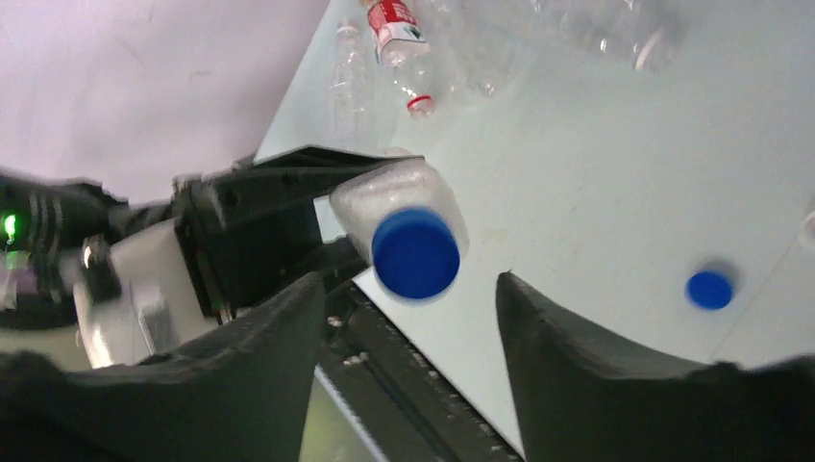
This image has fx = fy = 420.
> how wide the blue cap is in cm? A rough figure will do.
3
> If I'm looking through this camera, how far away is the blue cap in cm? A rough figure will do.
14
